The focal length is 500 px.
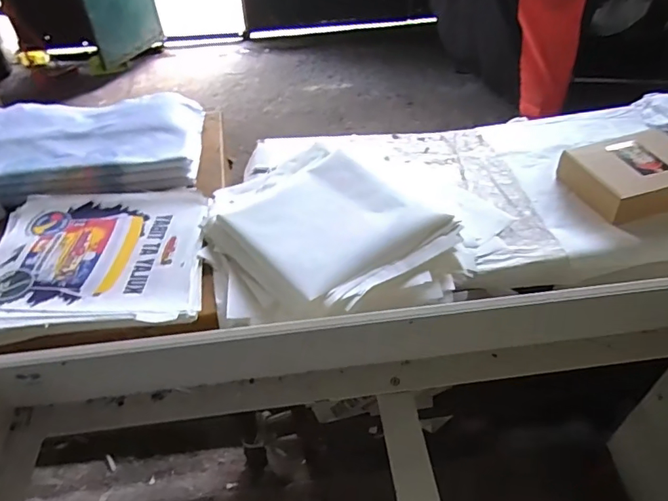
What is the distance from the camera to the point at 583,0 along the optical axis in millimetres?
2334

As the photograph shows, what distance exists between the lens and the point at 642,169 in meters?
1.093

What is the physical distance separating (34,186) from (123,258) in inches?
13.30

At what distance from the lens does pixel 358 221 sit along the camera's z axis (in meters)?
0.950

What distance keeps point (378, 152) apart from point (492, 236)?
38.2 cm

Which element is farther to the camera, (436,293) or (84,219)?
(84,219)

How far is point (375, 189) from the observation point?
1.014 m

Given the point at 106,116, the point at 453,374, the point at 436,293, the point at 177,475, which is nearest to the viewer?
the point at 453,374

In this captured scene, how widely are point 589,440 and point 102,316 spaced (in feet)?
4.400

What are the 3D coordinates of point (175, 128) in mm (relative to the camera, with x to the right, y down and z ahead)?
(-401, -309, 1259)

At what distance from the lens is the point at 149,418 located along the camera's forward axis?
2.269ft

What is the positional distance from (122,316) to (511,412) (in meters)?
1.113

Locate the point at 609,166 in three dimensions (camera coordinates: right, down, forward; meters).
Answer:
(0.615, -0.187, 1.095)

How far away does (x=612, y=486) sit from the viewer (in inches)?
54.97

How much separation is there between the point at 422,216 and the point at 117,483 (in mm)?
1148

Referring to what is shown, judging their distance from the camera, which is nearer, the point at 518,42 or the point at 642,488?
the point at 642,488

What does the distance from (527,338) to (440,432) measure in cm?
67.1

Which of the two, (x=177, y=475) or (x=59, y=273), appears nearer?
(x=59, y=273)

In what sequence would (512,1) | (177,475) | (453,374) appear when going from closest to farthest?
(453,374), (177,475), (512,1)

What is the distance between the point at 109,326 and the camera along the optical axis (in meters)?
0.839

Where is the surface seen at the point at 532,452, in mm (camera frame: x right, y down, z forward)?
(576, 586, 1425)

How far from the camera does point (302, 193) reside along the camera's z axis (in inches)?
40.70

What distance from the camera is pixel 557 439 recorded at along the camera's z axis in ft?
4.683
